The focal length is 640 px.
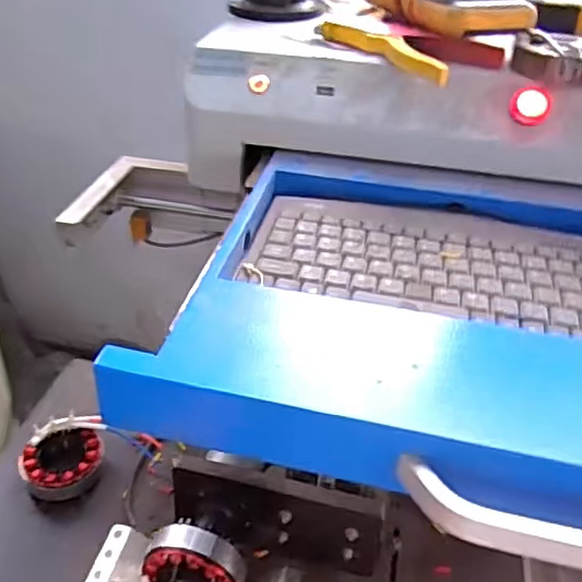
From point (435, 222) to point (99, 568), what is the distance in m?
0.418

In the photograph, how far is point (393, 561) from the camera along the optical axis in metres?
0.644

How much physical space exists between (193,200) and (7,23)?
1292 mm

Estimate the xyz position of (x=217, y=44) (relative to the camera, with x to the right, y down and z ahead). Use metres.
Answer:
(-0.068, -0.230, 0.581)

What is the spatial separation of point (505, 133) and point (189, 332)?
32.8 centimetres

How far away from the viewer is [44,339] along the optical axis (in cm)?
217.4

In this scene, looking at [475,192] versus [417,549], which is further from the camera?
[417,549]

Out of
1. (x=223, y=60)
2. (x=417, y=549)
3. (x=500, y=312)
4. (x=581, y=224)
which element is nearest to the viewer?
(x=500, y=312)

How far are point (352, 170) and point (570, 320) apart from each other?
221 mm

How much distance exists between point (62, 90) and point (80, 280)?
641mm

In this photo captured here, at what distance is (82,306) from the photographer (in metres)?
2.171

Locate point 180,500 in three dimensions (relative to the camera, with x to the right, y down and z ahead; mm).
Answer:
(-104, 195, 606)

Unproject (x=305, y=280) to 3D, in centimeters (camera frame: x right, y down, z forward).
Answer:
(1.0, -0.8, 45.5)

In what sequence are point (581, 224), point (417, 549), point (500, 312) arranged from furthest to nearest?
point (417, 549)
point (581, 224)
point (500, 312)

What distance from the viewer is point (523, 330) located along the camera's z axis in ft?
1.397

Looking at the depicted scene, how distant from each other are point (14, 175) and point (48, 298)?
0.450 meters

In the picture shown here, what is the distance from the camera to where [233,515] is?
1.945 feet

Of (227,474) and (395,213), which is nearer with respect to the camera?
(395,213)

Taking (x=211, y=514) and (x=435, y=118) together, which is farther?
(x=211, y=514)

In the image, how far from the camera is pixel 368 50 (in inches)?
22.41

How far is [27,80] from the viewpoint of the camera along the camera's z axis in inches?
69.55

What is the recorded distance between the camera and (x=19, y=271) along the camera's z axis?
6.752 feet

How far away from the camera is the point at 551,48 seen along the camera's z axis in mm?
524
